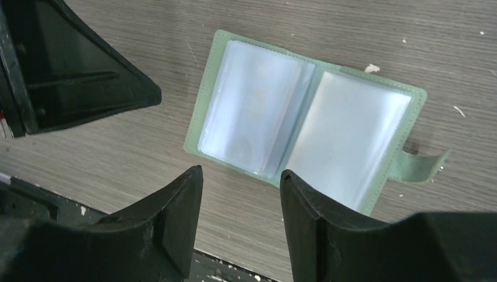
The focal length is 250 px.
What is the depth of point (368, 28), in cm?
17.9
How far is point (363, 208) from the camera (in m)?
0.19
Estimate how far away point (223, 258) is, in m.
0.23
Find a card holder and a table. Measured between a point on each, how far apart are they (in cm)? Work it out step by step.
Card holder: pixel (305, 123), depth ≈ 18.7 cm
Table: pixel (410, 35), depth ≈ 17.3 cm
Difference in the image plane ≈ 9.2 cm
Depth difference = 18.7 - 17.3 = 1.4 cm
Straight-line distance = √(difference in the image plane² + depth difference²) = √(9.2² + 1.4²) = 9.3 cm
